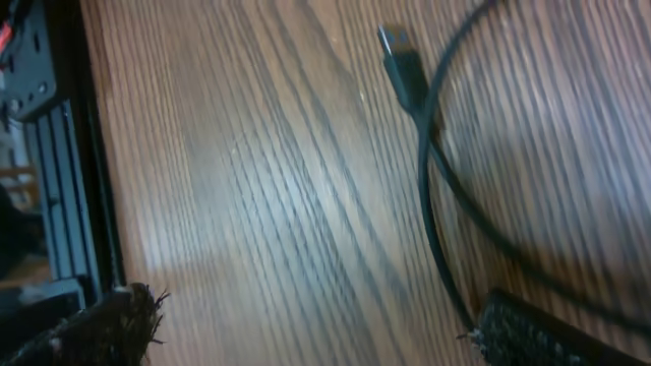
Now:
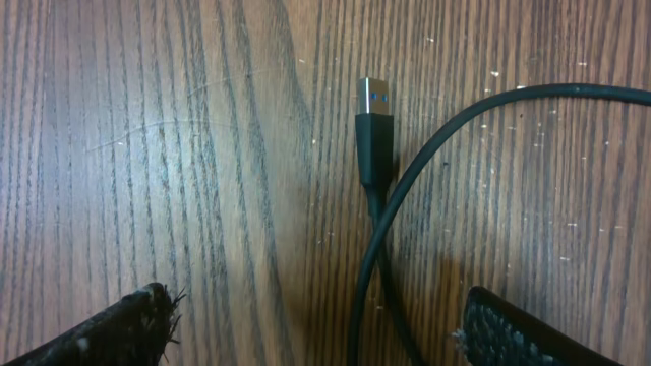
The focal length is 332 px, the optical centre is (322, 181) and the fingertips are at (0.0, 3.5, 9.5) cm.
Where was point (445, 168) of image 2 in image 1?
[478, 74]
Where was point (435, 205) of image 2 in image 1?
[480, 108]
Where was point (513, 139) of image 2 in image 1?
[538, 22]
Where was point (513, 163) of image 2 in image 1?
[545, 43]
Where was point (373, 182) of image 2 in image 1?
[412, 104]
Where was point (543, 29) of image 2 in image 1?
out of view
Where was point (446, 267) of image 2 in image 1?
[508, 159]
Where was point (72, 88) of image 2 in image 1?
[197, 126]
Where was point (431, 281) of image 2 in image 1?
[498, 175]
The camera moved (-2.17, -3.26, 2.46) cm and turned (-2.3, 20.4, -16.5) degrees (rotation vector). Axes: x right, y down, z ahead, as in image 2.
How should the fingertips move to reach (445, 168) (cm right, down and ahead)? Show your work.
Match in image 1: (478, 74)
Lens distortion: small
Corrected for the turn = (478, 74) rotated by (2.3, -20.4, 16.5) degrees = (375, 100)
Disparity in x = 375 − 445 = -70 px
Pixels from centre = 375 − 322 = 53 px
Depth = (focal length × move right − pixels from centre × move ahead) ÷ disparity = (332 × (-2.17) − 53 × 2.46) ÷ (-70) = (-720.44 − 130.38) ÷ (-70) = -850.82 ÷ (-70) = 12.2 cm
Right of the camera = (x − centre x) × depth ÷ focal length = (445 − 322) × 12.2 ÷ 332 = 4.5 cm
Down from the camera = (y − centre y) × depth ÷ focal length = (168 − 181) × 12.2 ÷ 332 = -0.5 cm
From the fingertips = (right, down, depth) − fingertips = (4.5, -0.5, 12.2) − (0.0, 3.5, 9.5) = (4.5, -4.0, 2.7) cm
Would closing now pinch that exact spot? no
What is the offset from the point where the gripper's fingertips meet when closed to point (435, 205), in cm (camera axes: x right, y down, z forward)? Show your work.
Match in image 1: (480, 108)
Lens distortion: small
Corrected for the turn = (480, 108) rotated by (2.3, -20.4, 16.5) degrees = (368, 130)
Disparity in y = 130 − 205 = -75 px
Pixels from centre = 130 − 181 = -51 px
Depth = (focal length × move down − pixels from centre × move ahead) ÷ disparity = (332 × (-3.26) − (-51) × 2.46) ÷ (-75) = (-1082.32 − (-125.46)) ÷ (-75) = -956.86 ÷ (-75) = 12.8 cm
Right of the camera = (x − centre x) × depth ÷ focal length = (435 − 322) × 12.8 ÷ 332 = 4.4 cm
Down from the camera = (y − centre y) × depth ÷ focal length = (205 − 181) × 12.8 ÷ 332 = 0.9 cm
From the fingertips = (right, down, depth) − fingertips = (4.4, 0.9, 12.8) − (0.0, 3.5, 9.5) = (4.4, -2.6, 3.3) cm
Would closing now pinch that exact spot? no
